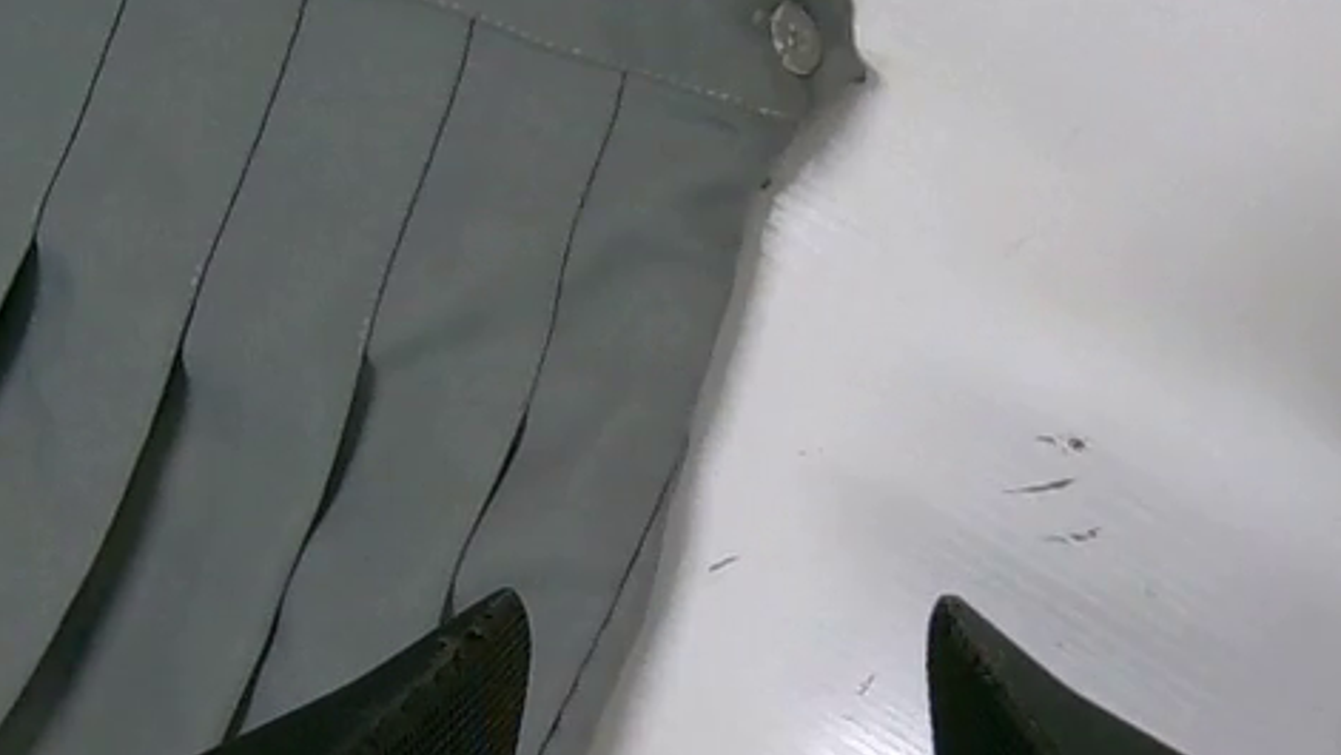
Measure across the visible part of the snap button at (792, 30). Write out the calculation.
Real size ≈ 1.6 cm
Edge pixels: (778, 2), (813, 71)
Size in the image = √((813 - 778)² + (71 - 2)²) = 77 px
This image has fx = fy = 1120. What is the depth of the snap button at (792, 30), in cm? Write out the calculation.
Depth = focal length · real size / size in the image = 1120 · 1.6 / 77 = 23.3 cm
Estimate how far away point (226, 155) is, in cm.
26.2
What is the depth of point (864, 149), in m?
0.251
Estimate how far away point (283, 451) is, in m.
0.280
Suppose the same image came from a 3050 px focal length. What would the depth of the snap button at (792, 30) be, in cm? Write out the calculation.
Depth = focal length · real size / size in the image = 3050 · 1.6 / 77 = 63.4 cm
